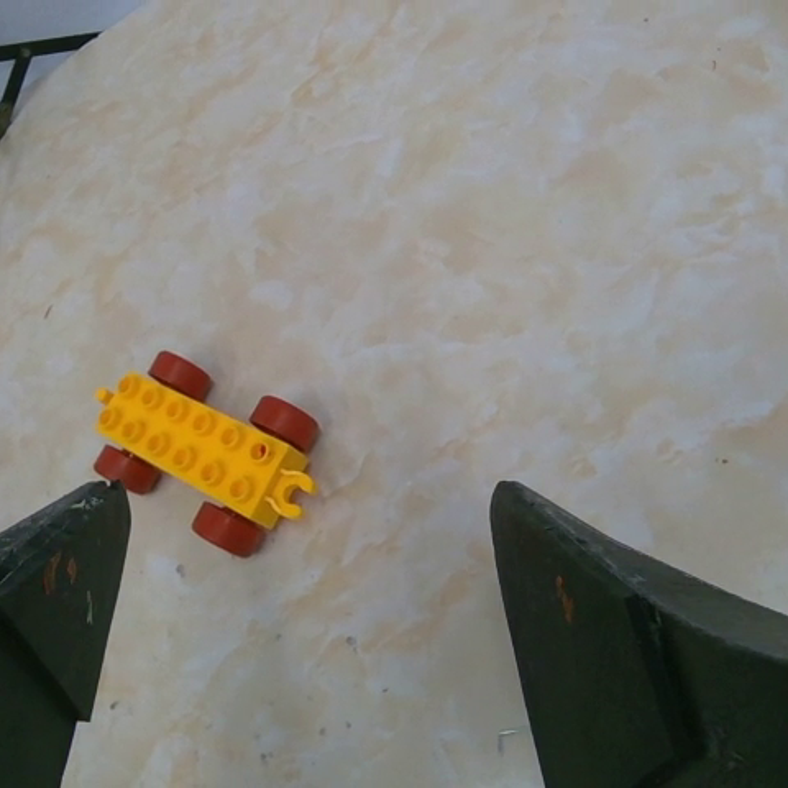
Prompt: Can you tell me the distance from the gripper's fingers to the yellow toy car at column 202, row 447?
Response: 14.5 centimetres

